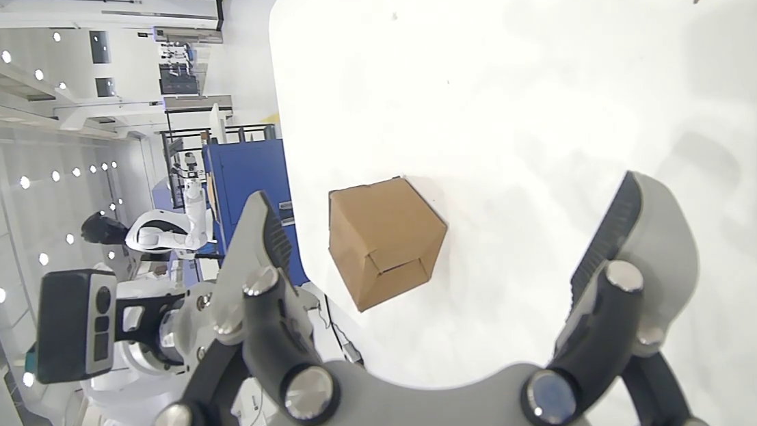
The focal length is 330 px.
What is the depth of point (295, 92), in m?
0.628
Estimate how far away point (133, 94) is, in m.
5.192
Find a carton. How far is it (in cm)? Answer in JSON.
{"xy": [385, 245], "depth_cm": 27.0}
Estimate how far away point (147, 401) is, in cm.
29.6
